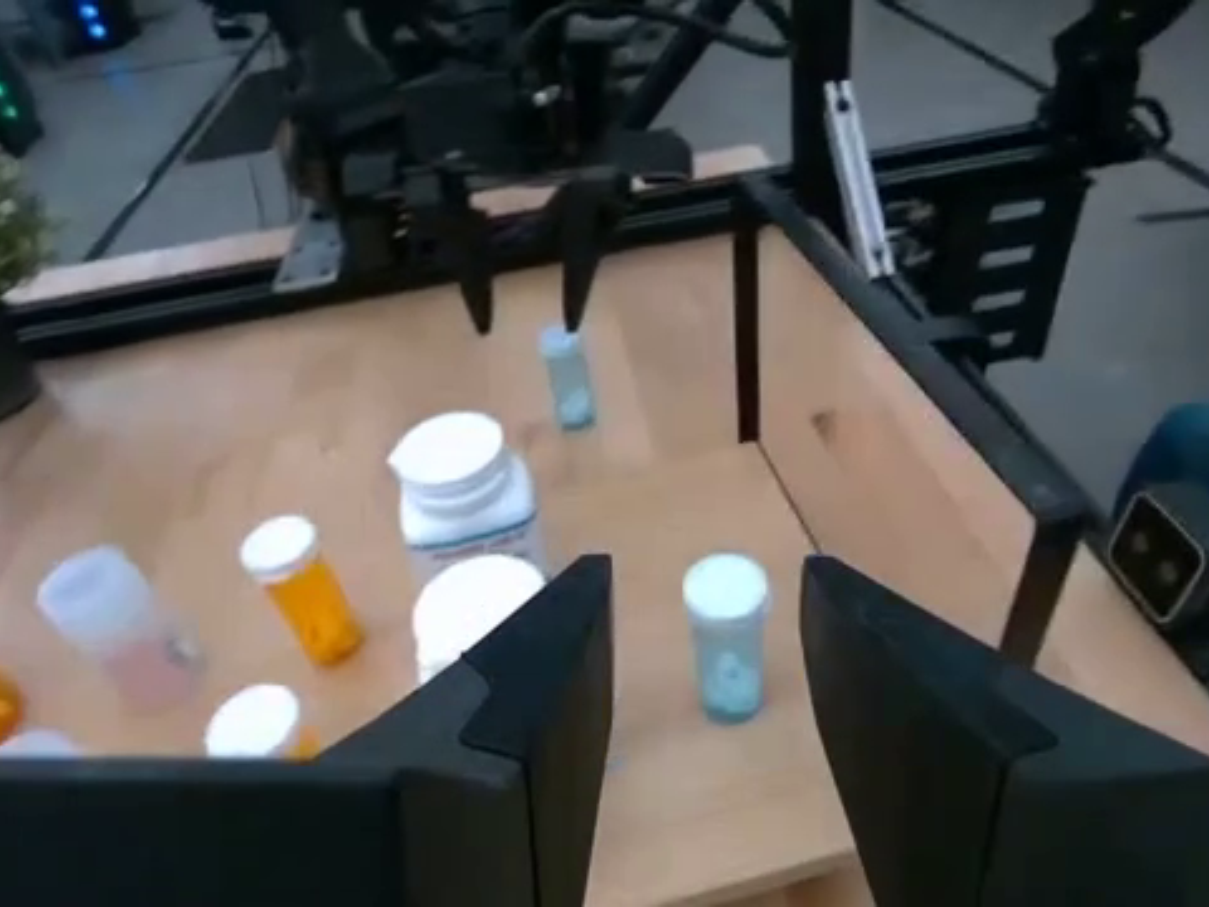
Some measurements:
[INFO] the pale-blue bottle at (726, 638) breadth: 0.022 metres
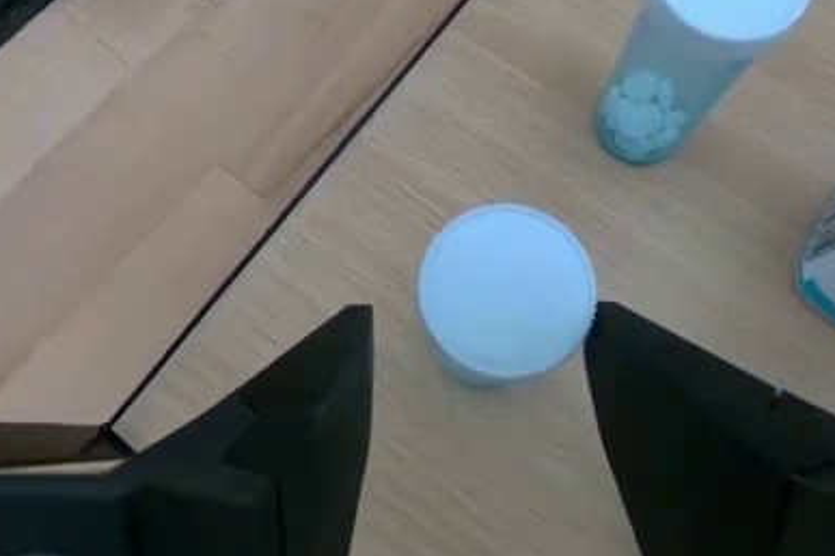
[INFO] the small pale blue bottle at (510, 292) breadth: 0.025 metres
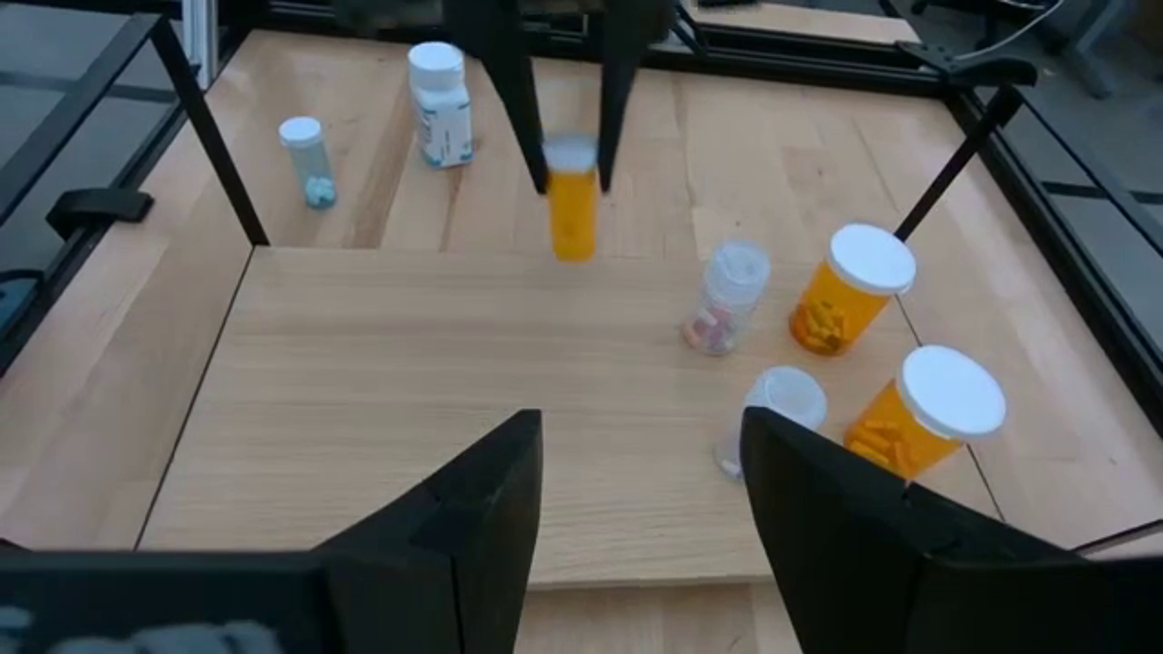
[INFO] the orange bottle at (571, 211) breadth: 0.022 metres
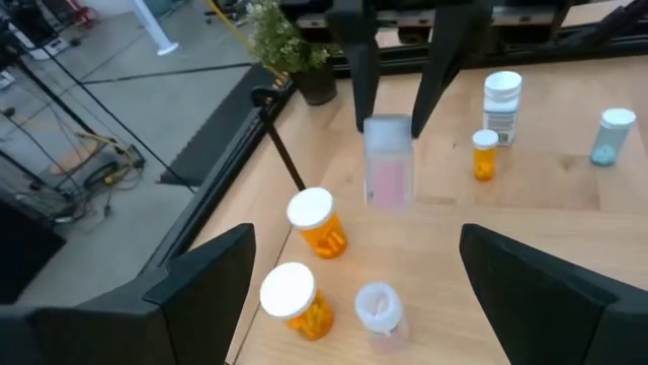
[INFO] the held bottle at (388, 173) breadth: 0.029 metres
